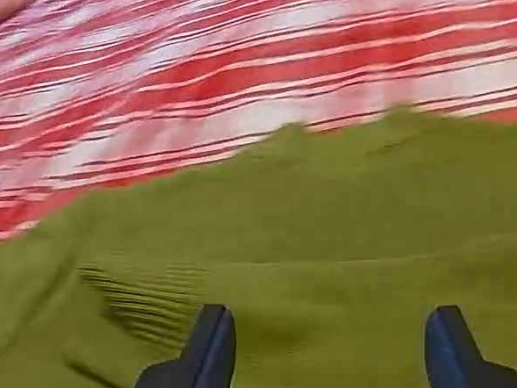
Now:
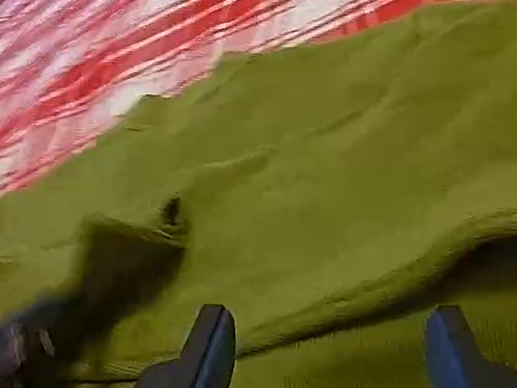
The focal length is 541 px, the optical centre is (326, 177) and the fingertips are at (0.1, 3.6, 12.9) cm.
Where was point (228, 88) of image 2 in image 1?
[411, 147]
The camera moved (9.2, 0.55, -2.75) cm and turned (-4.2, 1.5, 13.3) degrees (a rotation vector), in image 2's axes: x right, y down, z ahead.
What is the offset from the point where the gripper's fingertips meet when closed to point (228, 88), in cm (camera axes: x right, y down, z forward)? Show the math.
Match in image 1: (411, 147)
Lens distortion: small
Without the rotation = (411, 147) rotated by (4.2, -1.5, -13.3) degrees = (383, 90)
Parallax in x = 383 - 228 = 155 px
Pixels from centre = 383 - 326 = 57 px
Depth = (focal length · move right - pixels from centre · move ahead) / parallax = (541 · 9.2 - 57 · (-2.75)) / 155 = (4977.2 - (-156.75)) / 155 = 5133.95 / 155 = 33.1 cm
Right of the camera ≈ -6.1 cm
Down from the camera ≈ -5.6 cm
From the fingertips = (right, down, depth) - fingertips = (-6.1, -5.6, 33.1) - (0.1, 3.6, 12.9) = (-6.2, -9.2, 20.2) cm
Between the fingers? no
